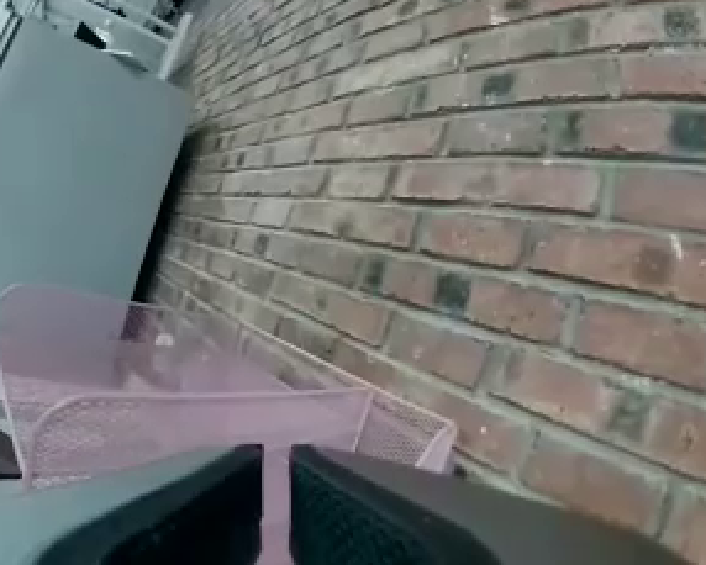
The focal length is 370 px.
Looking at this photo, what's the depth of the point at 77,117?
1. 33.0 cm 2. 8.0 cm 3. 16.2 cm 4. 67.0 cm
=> 4. 67.0 cm
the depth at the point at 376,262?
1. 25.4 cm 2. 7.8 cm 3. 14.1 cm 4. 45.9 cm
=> 4. 45.9 cm
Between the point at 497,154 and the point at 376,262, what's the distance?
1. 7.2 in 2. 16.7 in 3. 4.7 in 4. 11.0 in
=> 1. 7.2 in
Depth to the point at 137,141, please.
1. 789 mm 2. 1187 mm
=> 1. 789 mm
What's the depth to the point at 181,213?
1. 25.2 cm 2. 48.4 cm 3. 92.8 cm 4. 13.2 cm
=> 3. 92.8 cm
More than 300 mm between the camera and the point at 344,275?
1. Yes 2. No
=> 1. Yes
